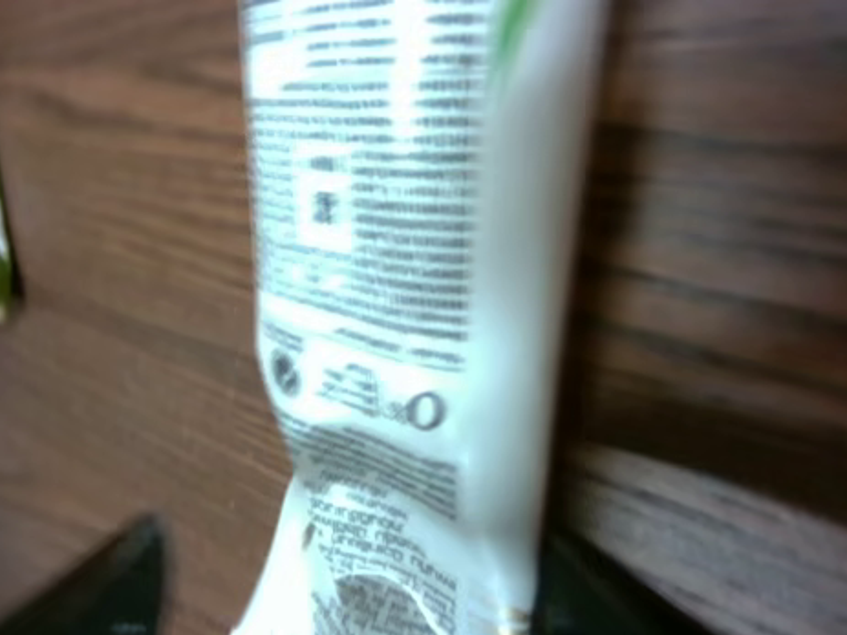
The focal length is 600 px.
Before grasping the white packet, what lateral and vertical alignment move is needed?
=> 0.4 inches to the right and 2.6 inches up
Along the approach direction, how far is the white packet past the fingertips?
=> 0.8 inches
